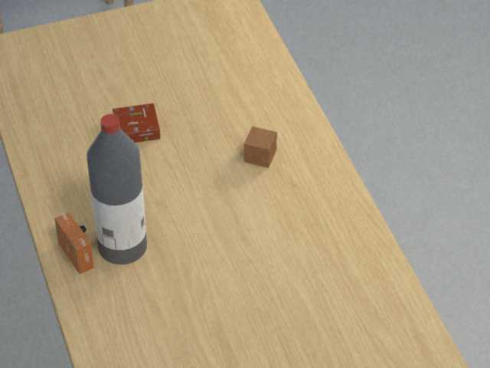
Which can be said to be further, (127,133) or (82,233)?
(127,133)

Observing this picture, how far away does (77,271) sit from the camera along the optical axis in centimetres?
224.0

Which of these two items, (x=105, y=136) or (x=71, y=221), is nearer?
(x=105, y=136)

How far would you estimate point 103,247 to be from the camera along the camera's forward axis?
2.237 meters

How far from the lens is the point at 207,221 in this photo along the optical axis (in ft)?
7.626

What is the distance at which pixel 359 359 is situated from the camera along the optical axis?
211.8 centimetres

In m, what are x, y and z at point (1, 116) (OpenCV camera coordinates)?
(-0.479, -0.132, 2.510)

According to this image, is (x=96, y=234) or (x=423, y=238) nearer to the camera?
(x=96, y=234)

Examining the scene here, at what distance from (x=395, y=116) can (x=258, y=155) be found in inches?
57.28

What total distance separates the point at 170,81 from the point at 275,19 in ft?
5.117

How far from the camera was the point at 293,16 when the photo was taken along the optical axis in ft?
13.448

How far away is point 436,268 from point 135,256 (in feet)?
4.399

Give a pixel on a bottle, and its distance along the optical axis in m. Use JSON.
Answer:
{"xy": [117, 194], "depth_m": 2.122}

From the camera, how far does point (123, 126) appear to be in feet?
8.045

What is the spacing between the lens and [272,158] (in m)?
2.427

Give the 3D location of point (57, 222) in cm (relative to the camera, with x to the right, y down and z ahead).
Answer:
(-32.9, 6.8, 223.4)

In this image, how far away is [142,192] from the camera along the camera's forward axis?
2.171 m

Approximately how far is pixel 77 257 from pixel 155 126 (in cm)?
36.1
